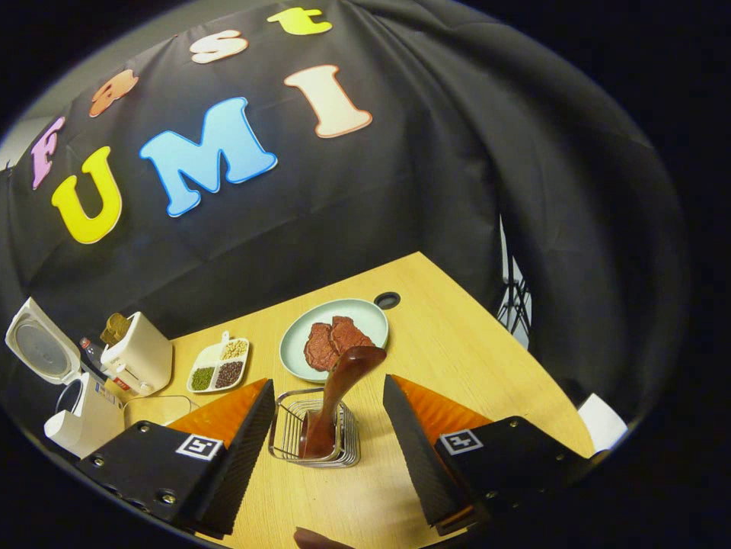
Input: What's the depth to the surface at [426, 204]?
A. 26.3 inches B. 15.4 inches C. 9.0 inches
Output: A. 26.3 inches
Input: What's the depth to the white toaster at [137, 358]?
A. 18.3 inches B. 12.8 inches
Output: B. 12.8 inches
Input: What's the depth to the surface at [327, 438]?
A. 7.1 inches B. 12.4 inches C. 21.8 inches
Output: A. 7.1 inches
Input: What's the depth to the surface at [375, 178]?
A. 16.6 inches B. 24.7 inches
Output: B. 24.7 inches
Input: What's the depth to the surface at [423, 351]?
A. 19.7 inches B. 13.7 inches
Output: B. 13.7 inches
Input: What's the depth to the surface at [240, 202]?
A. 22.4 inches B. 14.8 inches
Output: A. 22.4 inches
